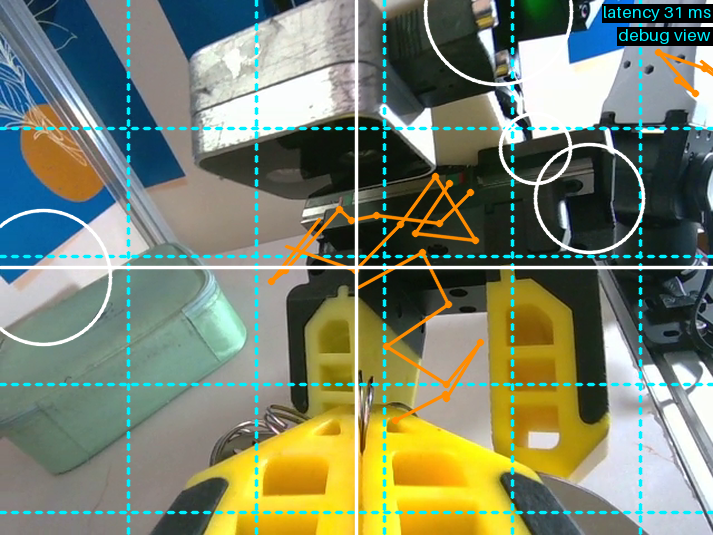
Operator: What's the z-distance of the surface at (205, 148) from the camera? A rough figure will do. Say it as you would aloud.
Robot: eighty-five millimetres
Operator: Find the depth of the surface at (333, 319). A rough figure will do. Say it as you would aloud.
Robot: one hundred twenty-nine millimetres
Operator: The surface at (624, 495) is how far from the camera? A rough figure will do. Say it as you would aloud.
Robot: two hundred sixty-seven millimetres
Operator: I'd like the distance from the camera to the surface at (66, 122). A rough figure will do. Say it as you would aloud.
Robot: seven hundred forty-one millimetres
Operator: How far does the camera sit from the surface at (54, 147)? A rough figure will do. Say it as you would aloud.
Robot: seven hundred fourteen millimetres
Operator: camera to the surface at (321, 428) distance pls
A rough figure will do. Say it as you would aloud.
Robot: eighty-two millimetres
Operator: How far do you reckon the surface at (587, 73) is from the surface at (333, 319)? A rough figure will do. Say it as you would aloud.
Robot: six hundred thirty-four millimetres
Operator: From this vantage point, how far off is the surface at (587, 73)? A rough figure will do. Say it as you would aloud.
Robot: five hundred ninety-six millimetres
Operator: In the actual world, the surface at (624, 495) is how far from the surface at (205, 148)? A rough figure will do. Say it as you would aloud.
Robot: three hundred thirteen millimetres
